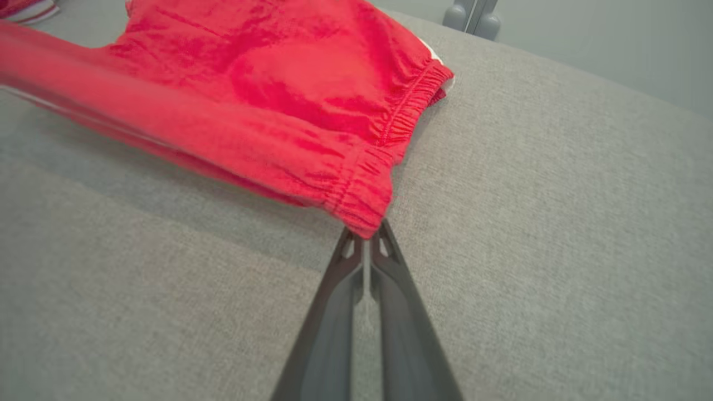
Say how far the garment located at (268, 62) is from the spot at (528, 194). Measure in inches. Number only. 8.5
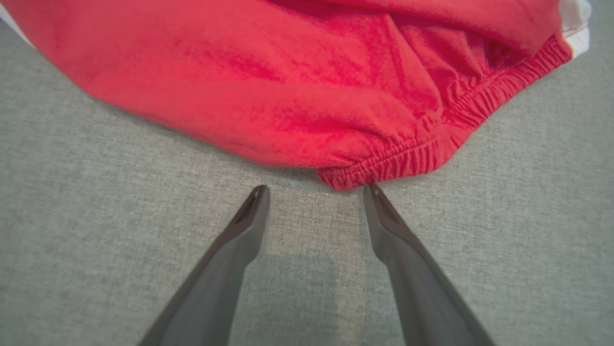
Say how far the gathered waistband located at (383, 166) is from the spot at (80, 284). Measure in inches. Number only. 5.3
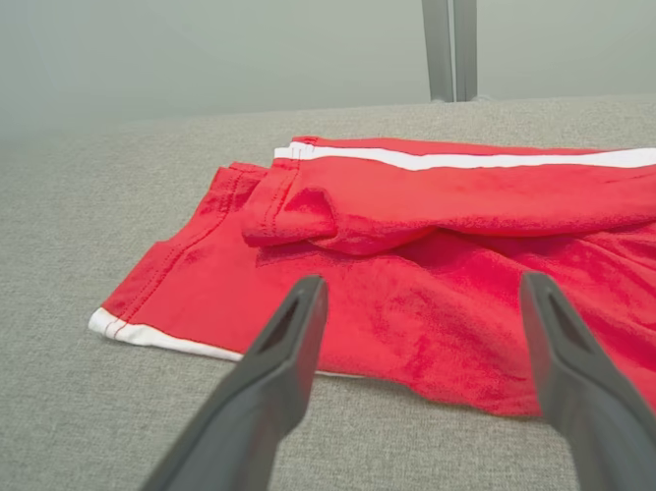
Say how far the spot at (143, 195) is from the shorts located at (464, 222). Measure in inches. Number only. 10.5
